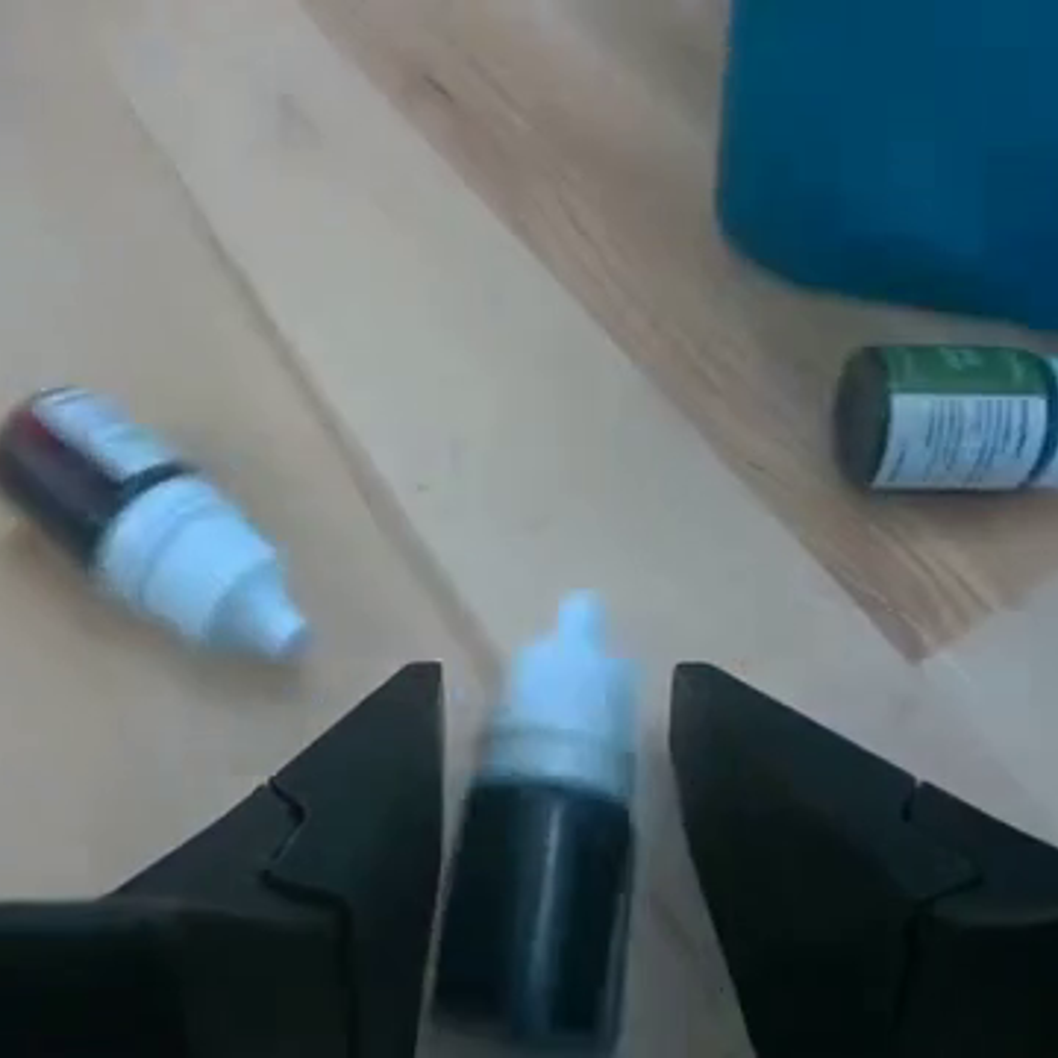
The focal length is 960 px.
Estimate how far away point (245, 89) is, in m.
0.189
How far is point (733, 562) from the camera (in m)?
0.128
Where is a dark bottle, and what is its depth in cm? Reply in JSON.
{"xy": [539, 839], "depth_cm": 9.4}
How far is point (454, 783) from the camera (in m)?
0.115
